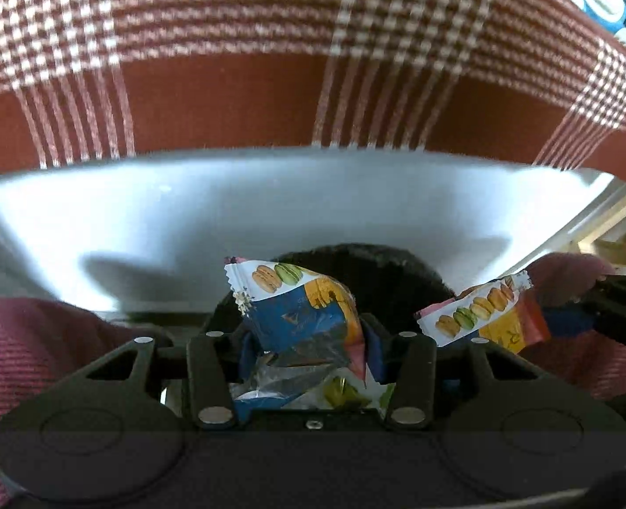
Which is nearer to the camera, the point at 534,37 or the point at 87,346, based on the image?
the point at 534,37

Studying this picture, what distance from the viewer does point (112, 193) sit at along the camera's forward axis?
0.998ft

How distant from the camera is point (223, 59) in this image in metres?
0.15

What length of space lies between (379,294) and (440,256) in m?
0.19

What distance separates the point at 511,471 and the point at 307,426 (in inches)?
1.56

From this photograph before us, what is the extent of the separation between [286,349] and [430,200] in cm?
30.4

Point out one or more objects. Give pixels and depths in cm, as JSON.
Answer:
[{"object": "hanging red plaid tablecloth", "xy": [237, 91], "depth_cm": 17.3}, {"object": "blue macaron snack wrapper", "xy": [292, 311], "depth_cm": 13.5}]

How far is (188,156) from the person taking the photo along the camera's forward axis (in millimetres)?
279

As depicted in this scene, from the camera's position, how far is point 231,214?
14.17 inches

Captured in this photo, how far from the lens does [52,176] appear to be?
0.26 m

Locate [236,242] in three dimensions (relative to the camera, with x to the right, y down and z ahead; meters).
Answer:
(-0.097, -0.015, 0.407)

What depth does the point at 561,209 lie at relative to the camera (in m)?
0.41

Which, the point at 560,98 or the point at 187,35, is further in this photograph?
the point at 560,98

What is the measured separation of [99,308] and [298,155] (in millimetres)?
529

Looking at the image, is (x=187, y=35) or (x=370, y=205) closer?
(x=187, y=35)

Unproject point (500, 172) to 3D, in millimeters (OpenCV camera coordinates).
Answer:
(222, -94, 334)

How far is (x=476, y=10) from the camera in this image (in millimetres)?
130

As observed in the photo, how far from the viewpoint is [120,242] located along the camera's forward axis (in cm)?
38.0
